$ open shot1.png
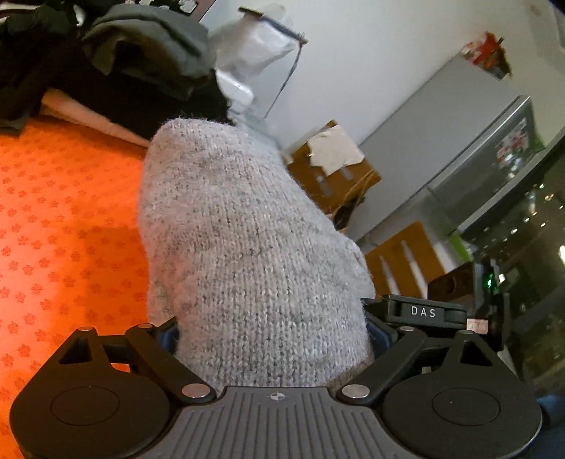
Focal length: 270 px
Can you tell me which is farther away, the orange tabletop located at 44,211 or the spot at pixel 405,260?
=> The spot at pixel 405,260.
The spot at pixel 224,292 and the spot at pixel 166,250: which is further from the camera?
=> The spot at pixel 166,250.
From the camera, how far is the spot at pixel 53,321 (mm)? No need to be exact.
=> 156mm.
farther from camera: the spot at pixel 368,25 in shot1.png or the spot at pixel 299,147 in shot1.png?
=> The spot at pixel 299,147 in shot1.png.
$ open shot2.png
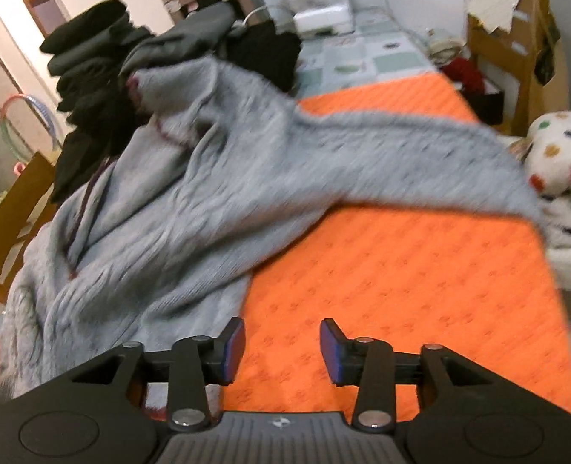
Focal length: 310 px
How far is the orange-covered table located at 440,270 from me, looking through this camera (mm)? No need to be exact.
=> 227mm.
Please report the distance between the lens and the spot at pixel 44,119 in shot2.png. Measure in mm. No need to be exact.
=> 2186mm.
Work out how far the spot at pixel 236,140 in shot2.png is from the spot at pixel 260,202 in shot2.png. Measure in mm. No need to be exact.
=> 167mm.
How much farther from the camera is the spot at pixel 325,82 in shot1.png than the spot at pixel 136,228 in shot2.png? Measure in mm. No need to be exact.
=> 768mm.
